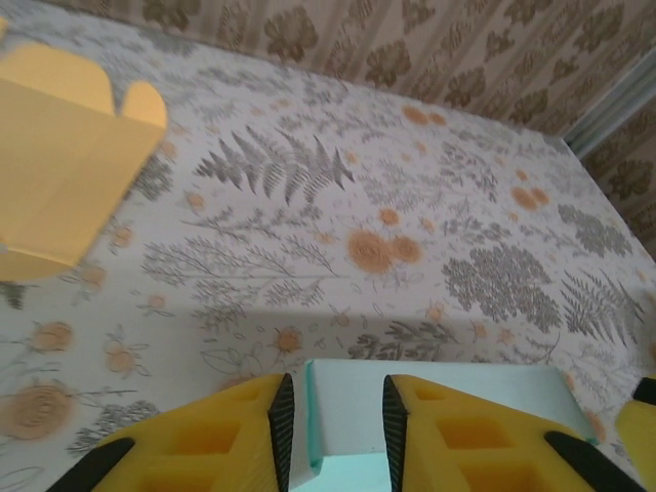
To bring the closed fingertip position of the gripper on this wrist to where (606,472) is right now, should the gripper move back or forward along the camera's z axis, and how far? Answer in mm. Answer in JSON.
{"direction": "back", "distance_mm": 40}

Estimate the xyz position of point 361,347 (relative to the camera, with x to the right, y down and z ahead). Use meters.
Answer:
(0.022, 0.076, 0.298)

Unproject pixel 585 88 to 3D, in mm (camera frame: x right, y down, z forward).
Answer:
(423, -263, 657)

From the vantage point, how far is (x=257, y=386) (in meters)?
0.083

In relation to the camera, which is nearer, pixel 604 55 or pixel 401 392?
pixel 401 392

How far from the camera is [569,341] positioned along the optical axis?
39.4cm

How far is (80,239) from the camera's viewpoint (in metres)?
0.250

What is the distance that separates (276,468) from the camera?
0.243 feet

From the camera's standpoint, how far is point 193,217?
1.006 feet

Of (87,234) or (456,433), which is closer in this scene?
(456,433)

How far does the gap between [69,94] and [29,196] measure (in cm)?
10.9

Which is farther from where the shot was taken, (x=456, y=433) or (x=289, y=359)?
(x=289, y=359)

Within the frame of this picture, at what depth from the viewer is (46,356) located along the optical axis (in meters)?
0.217

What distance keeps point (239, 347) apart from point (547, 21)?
589mm

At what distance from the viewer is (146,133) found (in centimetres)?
32.1

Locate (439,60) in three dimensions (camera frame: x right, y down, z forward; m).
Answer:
(0.152, -0.261, 0.559)

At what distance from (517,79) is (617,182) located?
0.266 metres

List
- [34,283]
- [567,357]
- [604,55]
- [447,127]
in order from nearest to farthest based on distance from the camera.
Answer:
[34,283]
[567,357]
[447,127]
[604,55]

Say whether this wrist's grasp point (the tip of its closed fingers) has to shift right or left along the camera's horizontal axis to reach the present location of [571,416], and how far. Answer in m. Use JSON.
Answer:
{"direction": "right", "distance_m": 0.120}

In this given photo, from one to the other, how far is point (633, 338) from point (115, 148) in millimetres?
550

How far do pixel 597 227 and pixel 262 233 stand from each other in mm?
493

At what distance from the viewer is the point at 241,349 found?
262 millimetres

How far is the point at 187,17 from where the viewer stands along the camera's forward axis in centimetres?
44.8

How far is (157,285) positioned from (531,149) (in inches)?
23.38

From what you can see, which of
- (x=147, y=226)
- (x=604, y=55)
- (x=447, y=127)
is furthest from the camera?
(x=604, y=55)

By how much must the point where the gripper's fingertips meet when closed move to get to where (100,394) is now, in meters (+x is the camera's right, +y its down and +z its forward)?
(-0.128, 0.046, 0.123)

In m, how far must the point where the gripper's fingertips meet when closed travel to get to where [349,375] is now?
0.076
